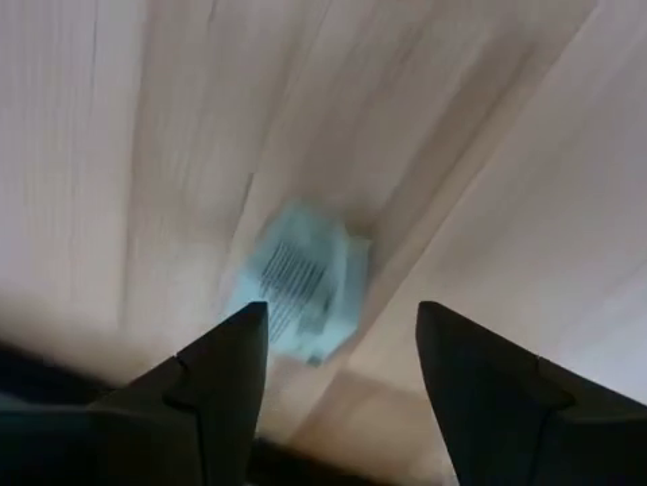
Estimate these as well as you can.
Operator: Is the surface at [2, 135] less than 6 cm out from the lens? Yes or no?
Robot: No.
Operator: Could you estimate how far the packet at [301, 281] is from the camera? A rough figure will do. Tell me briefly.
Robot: Roughly 12 cm.
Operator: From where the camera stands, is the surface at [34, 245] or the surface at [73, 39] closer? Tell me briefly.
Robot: Closer: the surface at [73, 39]
